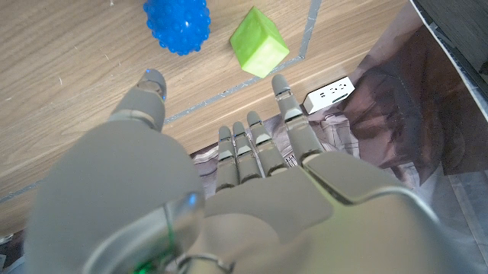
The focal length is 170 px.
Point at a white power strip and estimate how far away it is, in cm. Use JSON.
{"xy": [329, 93], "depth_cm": 53.8}
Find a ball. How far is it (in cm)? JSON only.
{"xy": [177, 27], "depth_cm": 15.4}
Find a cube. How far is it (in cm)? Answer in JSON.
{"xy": [260, 43], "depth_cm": 21.5}
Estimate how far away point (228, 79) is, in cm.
33.4
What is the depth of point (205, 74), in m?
0.298
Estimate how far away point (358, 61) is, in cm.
47.8
